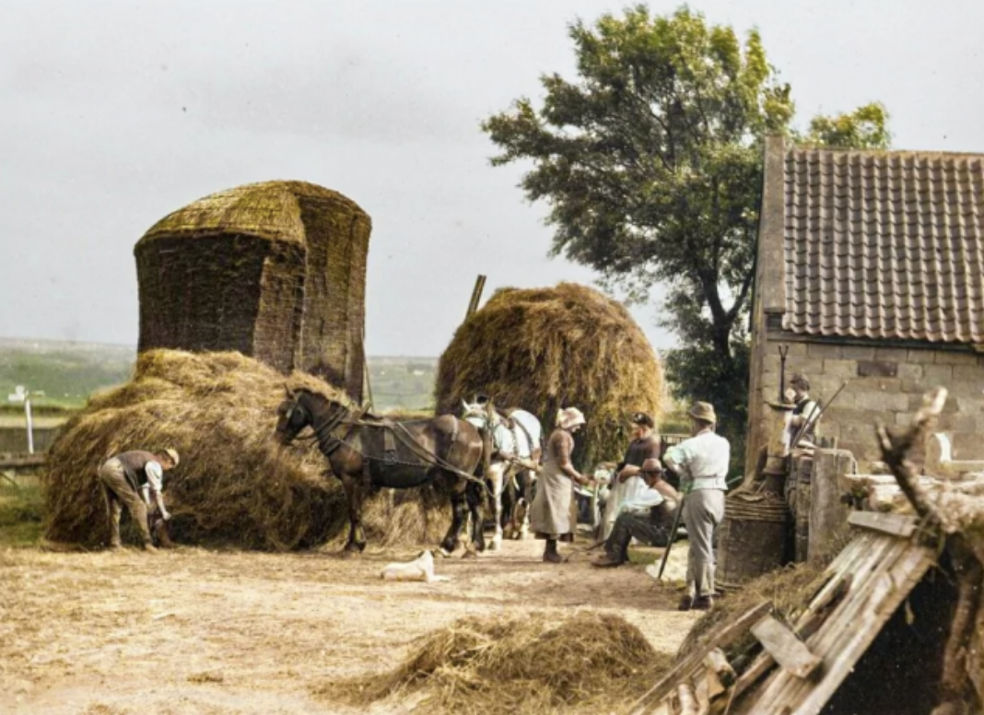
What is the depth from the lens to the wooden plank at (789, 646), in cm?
619.5
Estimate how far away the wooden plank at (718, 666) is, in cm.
655.5
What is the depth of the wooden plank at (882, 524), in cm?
646.9
